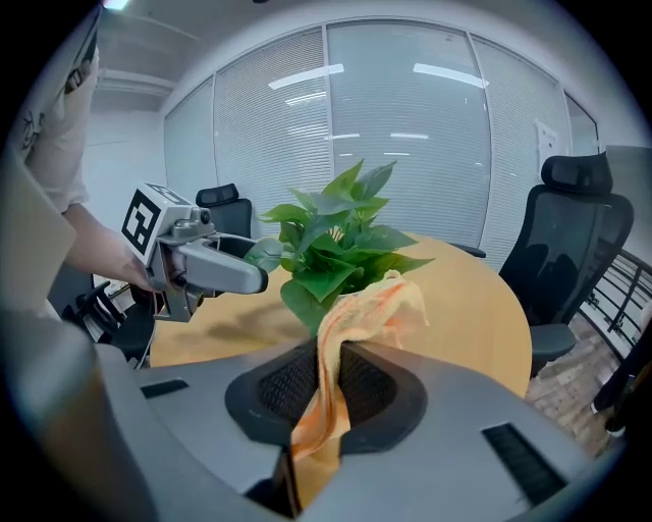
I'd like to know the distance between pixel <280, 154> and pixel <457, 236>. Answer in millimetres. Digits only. 1396
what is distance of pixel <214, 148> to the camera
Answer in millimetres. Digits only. 1039
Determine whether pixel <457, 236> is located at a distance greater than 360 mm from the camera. Yes
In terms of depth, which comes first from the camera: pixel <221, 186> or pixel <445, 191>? pixel <445, 191>
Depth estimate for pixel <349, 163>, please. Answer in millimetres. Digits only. 901
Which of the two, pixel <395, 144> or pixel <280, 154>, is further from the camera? pixel <280, 154>
